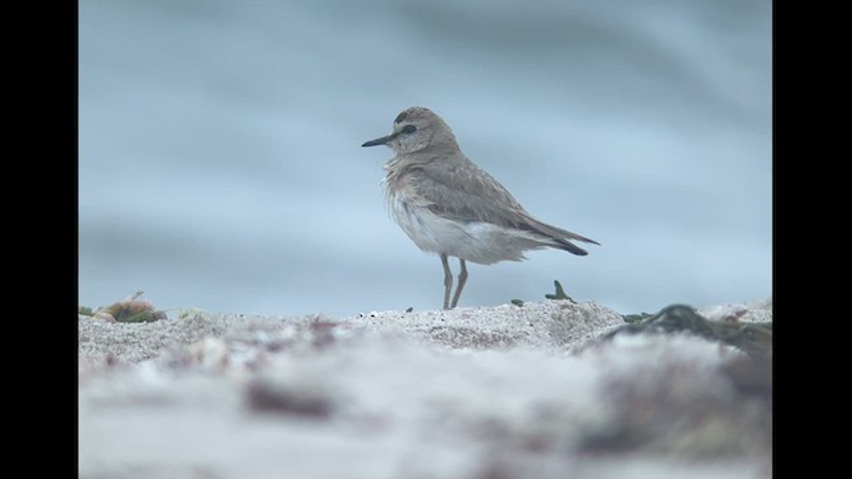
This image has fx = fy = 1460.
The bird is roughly 3 inches across.
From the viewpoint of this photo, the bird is 47 inches away.
